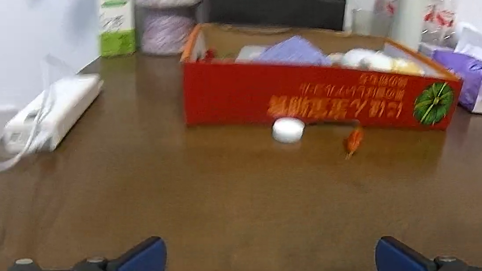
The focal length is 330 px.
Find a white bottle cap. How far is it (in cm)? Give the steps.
Location: (287, 131)
Edge pixels: (272, 130), (303, 130)
Size in the image = 303 - 272 = 31 px
Physical size: about 3.0 cm
Depth = focal length * physical size / size in the image = 330 * 3.0 / 31 = 31.9 cm
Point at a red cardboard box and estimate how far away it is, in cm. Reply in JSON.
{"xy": [224, 90], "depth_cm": 31.4}
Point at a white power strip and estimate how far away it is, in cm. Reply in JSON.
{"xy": [72, 94], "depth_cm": 32.6}
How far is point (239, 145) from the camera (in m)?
0.307
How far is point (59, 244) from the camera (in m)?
0.182
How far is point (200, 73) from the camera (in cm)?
30.0
